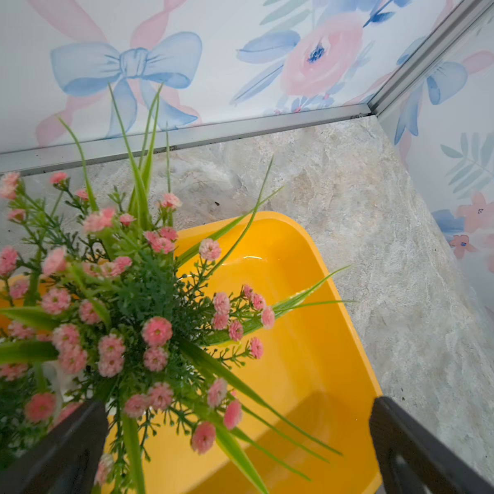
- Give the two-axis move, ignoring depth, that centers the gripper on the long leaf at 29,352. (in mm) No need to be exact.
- left: 88 mm and up: 0 mm
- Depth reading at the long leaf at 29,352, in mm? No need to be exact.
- 116 mm
